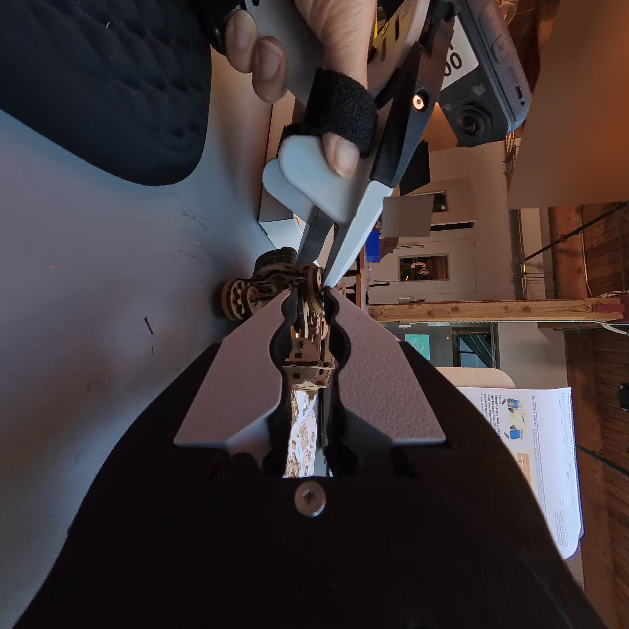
### how far away is pixel (111,329) from the camera in this shot
1) 220 millimetres
2) 73 millimetres
3) 152 millimetres
4) 105 millimetres
4) 105 millimetres

### how far away is pixel (188,497) from the camera in this shot
1) 34 millimetres
2) 51 millimetres
2) 51 millimetres

### how far away is pixel (109,376) from the camera in this shot
1) 104 millimetres
2) 147 millimetres
3) 208 millimetres
4) 74 millimetres
1) 104 millimetres

### how far away is pixel (229,57) from the camera in this shot
1) 226 millimetres
2) 136 millimetres
2) 136 millimetres

